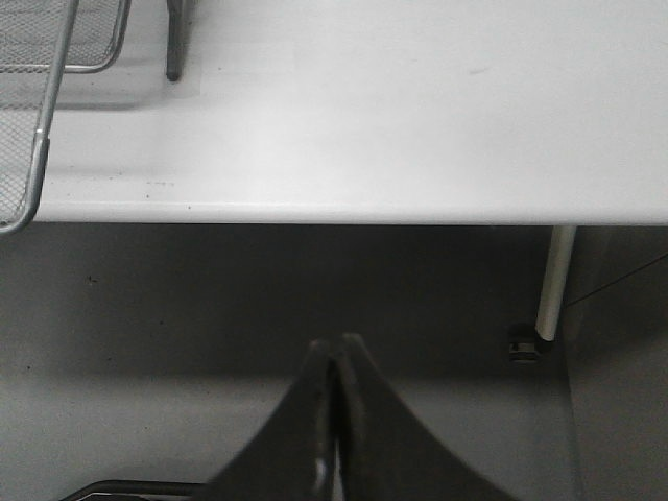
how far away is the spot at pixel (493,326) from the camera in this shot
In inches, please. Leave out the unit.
44.3
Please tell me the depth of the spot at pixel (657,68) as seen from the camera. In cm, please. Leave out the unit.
41.8
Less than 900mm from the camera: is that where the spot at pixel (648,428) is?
yes
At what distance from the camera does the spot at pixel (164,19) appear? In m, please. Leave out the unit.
0.434
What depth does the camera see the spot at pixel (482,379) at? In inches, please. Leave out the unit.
42.9
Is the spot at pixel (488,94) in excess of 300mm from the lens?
yes
